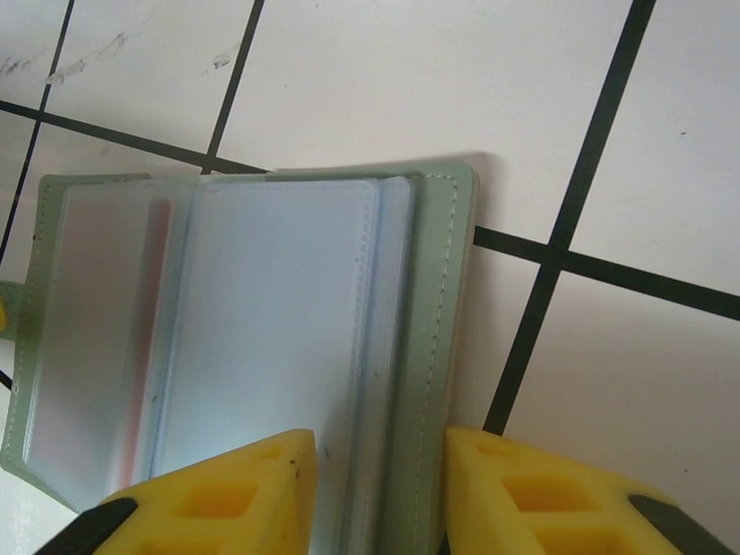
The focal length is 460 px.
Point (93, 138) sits 16.1 centimeters from the camera.
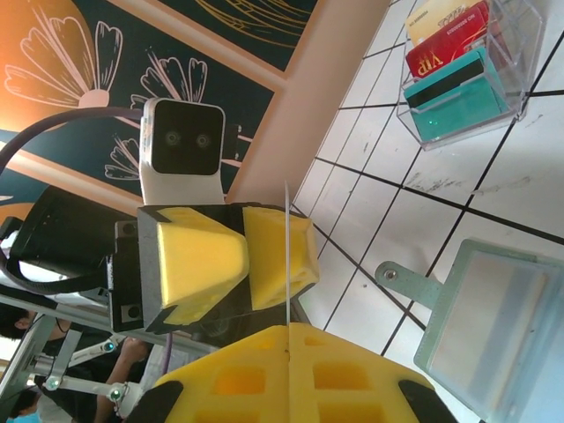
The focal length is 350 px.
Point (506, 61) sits 26.8 centimeters from the camera.
